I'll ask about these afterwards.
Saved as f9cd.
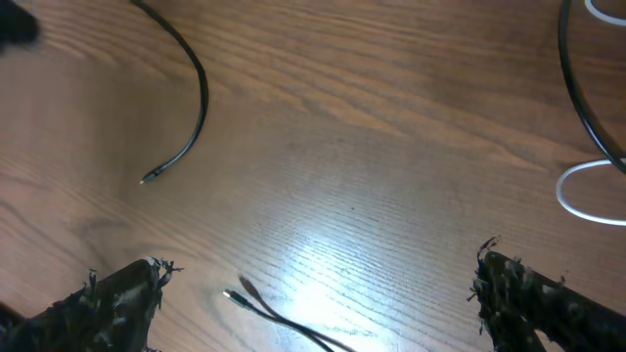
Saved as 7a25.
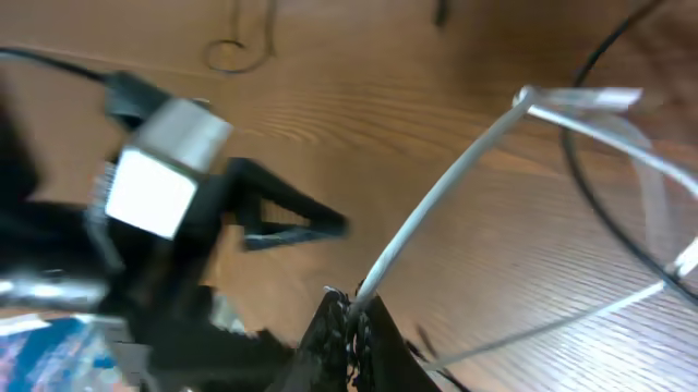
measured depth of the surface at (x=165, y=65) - 83.6 centimetres
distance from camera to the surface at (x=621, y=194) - 22.4 centimetres
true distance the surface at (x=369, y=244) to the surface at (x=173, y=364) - 32.2 centimetres
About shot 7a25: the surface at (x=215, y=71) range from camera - 90.1 centimetres
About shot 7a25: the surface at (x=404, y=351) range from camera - 6.7 centimetres
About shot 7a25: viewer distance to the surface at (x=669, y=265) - 20.6 centimetres
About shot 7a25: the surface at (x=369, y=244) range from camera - 43.7 centimetres
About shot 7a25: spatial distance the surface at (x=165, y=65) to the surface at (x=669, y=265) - 94.9 centimetres
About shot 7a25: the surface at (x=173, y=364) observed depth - 12.8 centimetres
